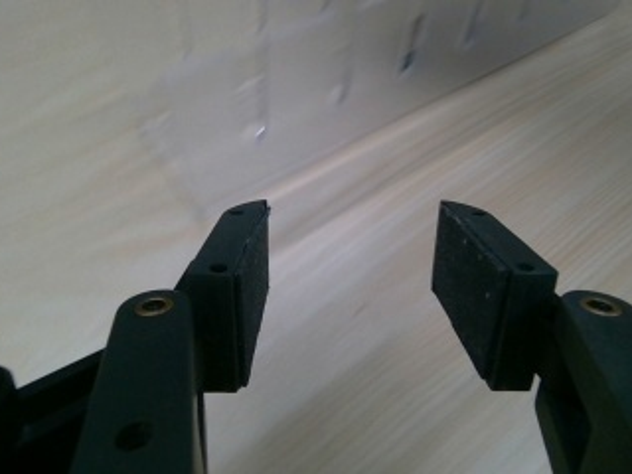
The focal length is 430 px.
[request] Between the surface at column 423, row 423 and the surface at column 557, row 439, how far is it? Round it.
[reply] 8 centimeters
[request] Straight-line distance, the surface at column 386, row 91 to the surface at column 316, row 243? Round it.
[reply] 8 centimeters
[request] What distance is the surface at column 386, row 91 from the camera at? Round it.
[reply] 21 centimeters
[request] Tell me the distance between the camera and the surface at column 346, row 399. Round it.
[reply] 14 centimeters
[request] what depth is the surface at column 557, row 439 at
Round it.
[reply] 7 centimeters
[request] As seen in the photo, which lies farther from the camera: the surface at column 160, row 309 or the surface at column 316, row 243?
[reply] the surface at column 316, row 243
